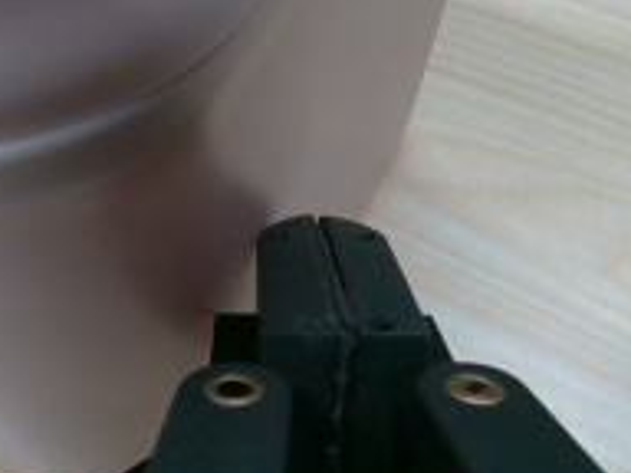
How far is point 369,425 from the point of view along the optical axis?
80 mm

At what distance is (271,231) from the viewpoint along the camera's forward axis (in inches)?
4.27

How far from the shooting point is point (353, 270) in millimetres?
93

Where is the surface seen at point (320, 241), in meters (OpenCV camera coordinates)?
(0.001, 0.001, 0.107)

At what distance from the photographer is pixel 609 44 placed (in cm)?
25.7

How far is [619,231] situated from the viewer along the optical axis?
210 millimetres

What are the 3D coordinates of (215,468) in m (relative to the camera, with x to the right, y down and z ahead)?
(-0.009, 0.020, 0.060)

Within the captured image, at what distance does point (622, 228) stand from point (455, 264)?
5.2 centimetres

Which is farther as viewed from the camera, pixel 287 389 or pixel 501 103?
pixel 501 103

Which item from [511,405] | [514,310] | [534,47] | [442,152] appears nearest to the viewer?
[511,405]

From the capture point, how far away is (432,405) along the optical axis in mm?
70

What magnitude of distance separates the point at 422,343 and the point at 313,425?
15mm

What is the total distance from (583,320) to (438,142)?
6.7cm

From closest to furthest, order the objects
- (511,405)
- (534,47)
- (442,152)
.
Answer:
(511,405), (442,152), (534,47)

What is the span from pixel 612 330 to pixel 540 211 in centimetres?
3.9

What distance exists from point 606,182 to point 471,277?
57 millimetres

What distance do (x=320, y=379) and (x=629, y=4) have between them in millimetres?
244

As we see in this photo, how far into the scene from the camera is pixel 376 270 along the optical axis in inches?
3.68

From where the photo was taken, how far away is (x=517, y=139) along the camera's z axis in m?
0.227

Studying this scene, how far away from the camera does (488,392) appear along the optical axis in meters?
0.073

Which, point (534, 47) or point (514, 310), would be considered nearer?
point (514, 310)

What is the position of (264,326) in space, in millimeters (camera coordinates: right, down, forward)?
(-6, 10, 79)

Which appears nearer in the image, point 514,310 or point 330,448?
point 330,448
